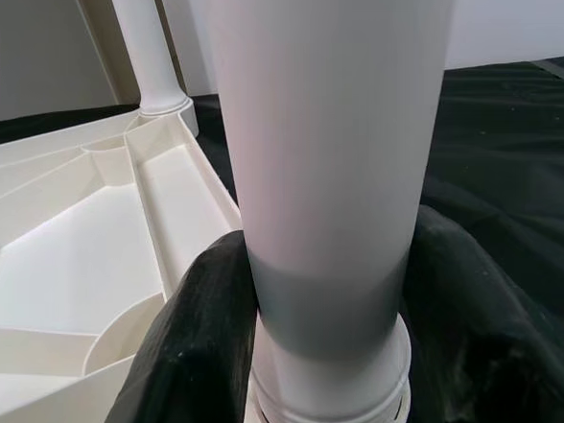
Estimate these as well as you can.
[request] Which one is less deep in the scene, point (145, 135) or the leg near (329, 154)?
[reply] the leg near (329, 154)
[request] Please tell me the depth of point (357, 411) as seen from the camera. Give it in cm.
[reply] roughly 8.9 cm
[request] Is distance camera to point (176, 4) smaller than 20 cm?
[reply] nope
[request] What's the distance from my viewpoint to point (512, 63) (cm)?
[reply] roughly 43.7 cm
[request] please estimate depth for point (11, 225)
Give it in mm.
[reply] roughly 264 mm
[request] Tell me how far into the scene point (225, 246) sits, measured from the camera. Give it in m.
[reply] roughly 0.080 m
